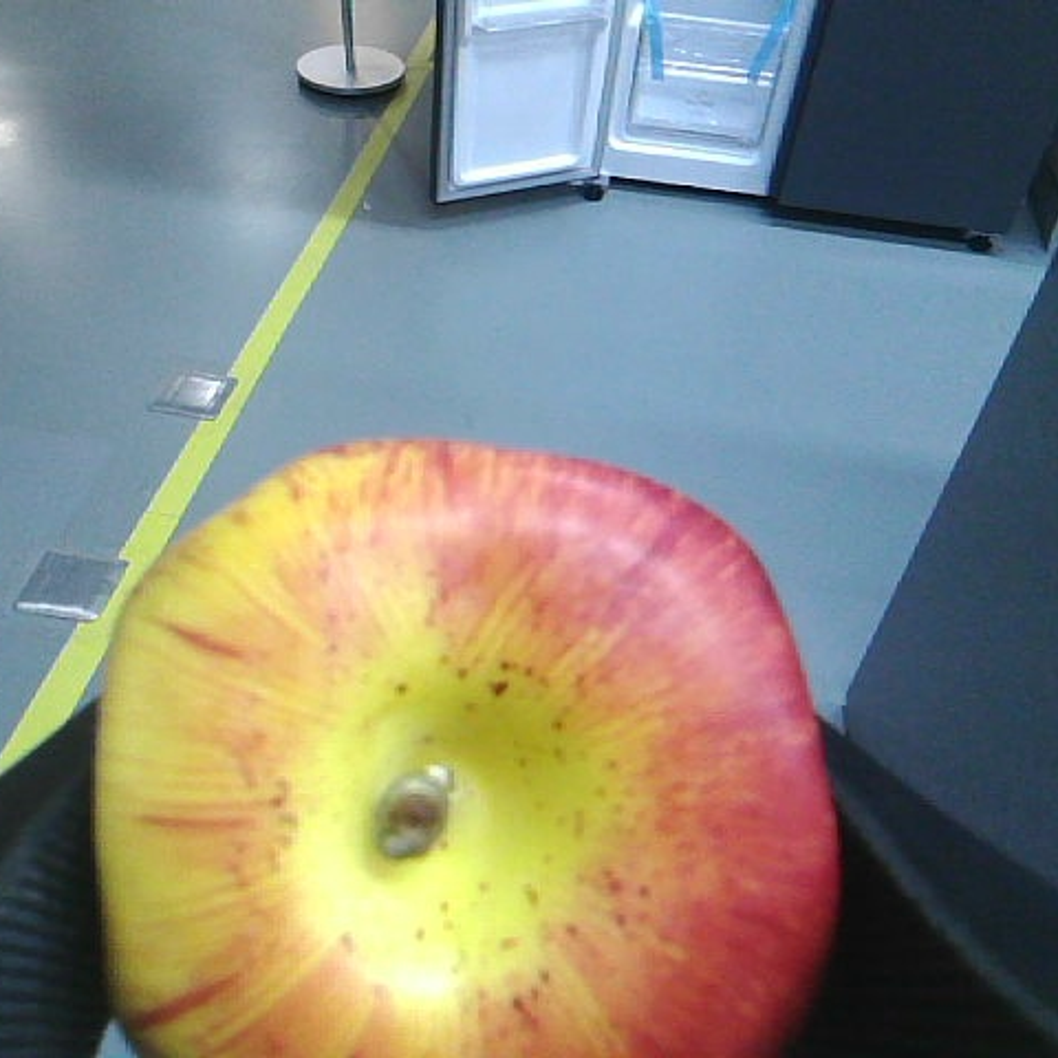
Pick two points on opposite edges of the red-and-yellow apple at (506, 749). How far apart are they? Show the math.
Physical size ≈ 6.1 cm
Opposite edges: (98, 749), (821, 749)
Apparent size = 821 - 98 = 723 px
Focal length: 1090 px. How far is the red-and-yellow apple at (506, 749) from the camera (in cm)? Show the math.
Distance from the camera = focal length * physical size / apparent size = 1090 * 6.1 / 723 = 9.2 cm
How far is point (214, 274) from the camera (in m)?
2.111
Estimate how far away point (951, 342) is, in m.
2.029
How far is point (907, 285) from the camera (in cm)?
217.5
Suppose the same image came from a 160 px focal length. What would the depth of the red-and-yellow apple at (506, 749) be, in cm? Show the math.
Distance from the camera = focal length * physical size / apparent size = 160 * 6.1 / 723 = 1.3 cm
